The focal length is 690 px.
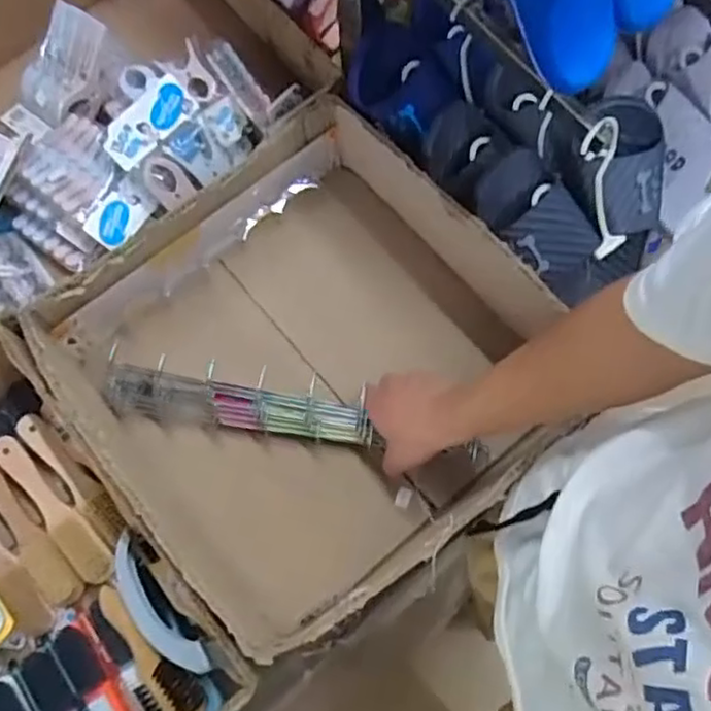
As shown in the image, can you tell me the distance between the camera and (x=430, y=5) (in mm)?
734

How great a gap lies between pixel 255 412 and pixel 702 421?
46.3cm

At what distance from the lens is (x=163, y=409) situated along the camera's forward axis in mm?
789

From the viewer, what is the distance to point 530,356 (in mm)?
565

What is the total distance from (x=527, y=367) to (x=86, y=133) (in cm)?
62.2

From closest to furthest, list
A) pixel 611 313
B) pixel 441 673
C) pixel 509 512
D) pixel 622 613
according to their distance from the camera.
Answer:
1. pixel 622 613
2. pixel 611 313
3. pixel 509 512
4. pixel 441 673

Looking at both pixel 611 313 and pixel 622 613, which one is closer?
pixel 622 613

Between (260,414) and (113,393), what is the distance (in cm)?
18.1

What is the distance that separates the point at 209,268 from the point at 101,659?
44.8cm

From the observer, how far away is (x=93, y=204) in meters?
0.80

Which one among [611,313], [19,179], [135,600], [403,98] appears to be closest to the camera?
[611,313]

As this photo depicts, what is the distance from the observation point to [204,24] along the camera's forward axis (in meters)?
1.05

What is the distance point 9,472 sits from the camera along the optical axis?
0.75 meters

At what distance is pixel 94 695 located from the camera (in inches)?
26.78

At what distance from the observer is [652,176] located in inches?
28.84

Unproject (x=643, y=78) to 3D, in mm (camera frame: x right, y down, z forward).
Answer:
(332, -319, 789)

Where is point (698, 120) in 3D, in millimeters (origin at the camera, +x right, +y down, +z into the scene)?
(377, -259, 755)

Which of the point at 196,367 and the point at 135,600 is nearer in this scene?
the point at 135,600

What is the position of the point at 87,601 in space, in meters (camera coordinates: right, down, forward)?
(-0.282, 0.259, 0.721)

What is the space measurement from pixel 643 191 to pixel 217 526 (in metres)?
0.58

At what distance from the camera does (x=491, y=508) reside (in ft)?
2.02

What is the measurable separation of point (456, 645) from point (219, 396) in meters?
0.83
